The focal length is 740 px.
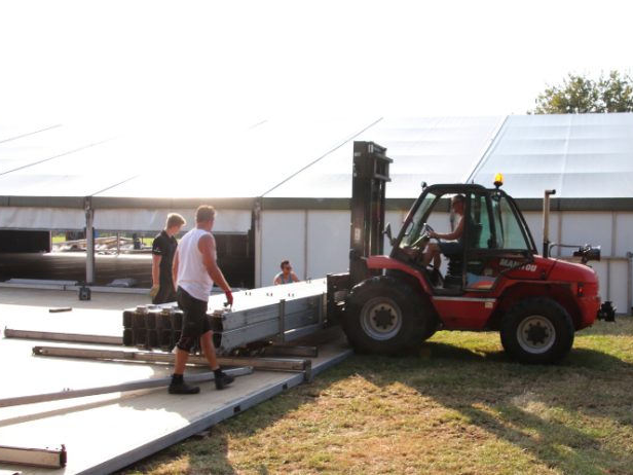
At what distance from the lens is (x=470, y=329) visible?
29.5ft

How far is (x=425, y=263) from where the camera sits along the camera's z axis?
9.04 metres

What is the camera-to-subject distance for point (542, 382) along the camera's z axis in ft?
25.5

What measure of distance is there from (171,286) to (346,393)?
3476mm

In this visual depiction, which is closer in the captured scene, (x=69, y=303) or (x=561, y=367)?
(x=561, y=367)

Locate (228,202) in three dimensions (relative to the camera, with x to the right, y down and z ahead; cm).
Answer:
(-199, -80, 1669)

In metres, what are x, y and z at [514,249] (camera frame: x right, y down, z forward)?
(2.37, 0.14, 8.80)

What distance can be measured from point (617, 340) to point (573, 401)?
13.4 feet

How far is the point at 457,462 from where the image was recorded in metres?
5.29

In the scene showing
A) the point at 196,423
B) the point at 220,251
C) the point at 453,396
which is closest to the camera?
the point at 196,423

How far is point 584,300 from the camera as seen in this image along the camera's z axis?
342 inches

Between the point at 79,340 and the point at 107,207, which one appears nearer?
the point at 79,340

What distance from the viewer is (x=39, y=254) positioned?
32392 mm

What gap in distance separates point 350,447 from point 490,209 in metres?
4.21

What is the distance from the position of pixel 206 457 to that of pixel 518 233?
5135mm

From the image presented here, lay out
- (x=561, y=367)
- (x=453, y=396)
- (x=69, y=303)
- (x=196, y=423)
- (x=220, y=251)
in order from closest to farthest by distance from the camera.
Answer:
(x=196, y=423) → (x=453, y=396) → (x=561, y=367) → (x=69, y=303) → (x=220, y=251)

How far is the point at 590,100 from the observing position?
5102 centimetres

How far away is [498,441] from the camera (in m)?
5.75

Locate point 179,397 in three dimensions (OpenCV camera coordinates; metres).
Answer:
(-1.25, 1.46, 6.75)

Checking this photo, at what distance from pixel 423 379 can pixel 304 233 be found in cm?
877

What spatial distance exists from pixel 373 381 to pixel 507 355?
2102 mm

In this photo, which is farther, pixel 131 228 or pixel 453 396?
pixel 131 228

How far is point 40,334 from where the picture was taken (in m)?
10.1
